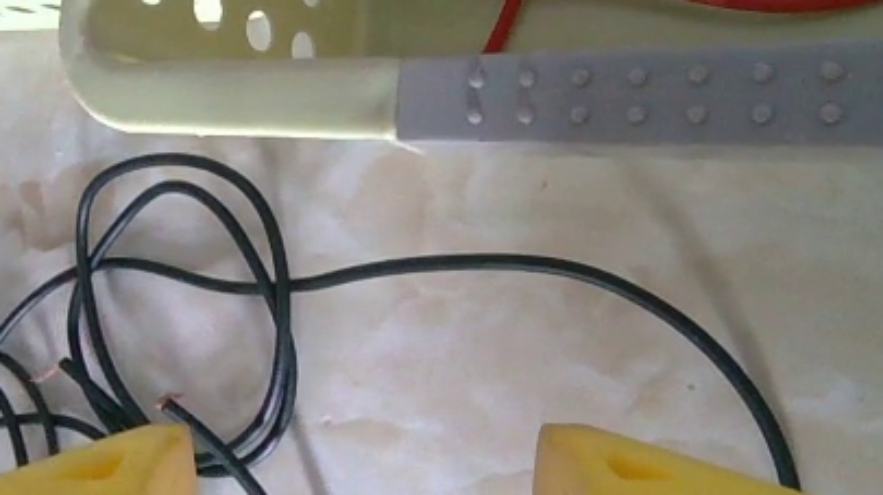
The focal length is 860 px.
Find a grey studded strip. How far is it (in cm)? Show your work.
Position in the image: (731, 99)
Endpoints: (727, 49), (727, 145)
Apparent span = 145 - 49 = 96 px
Actual span ~ 1.0 cm
Distance = focal length * actual span / apparent span = 860 * 1.0 / 96 = 9.0 cm
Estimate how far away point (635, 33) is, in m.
0.178
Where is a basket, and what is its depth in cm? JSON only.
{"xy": [227, 79], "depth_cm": 12.4}
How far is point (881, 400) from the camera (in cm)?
14.7
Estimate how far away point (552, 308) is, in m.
0.177
